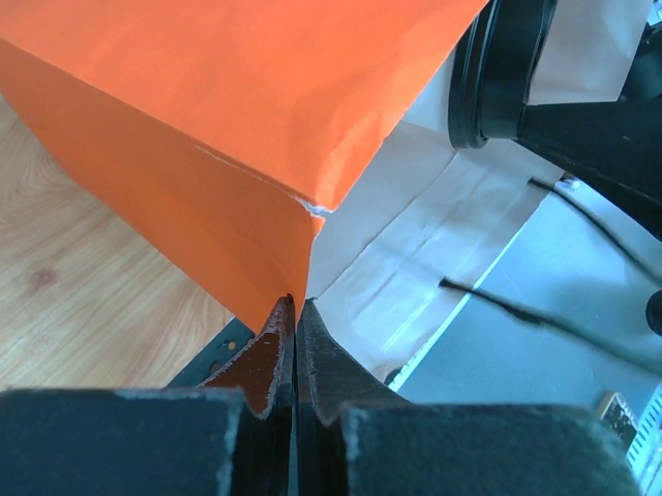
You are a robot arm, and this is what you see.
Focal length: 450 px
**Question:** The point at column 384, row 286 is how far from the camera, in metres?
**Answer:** Estimated at 0.420 metres.

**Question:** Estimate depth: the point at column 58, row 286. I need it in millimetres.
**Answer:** 291 millimetres or so.

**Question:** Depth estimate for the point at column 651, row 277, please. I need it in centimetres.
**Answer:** It's 64.2 centimetres away.

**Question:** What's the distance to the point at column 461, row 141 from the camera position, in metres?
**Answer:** That's 0.166 metres.

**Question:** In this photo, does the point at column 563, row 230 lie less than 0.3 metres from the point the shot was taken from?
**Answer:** Nope.

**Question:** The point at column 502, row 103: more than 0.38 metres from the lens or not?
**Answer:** Nope.

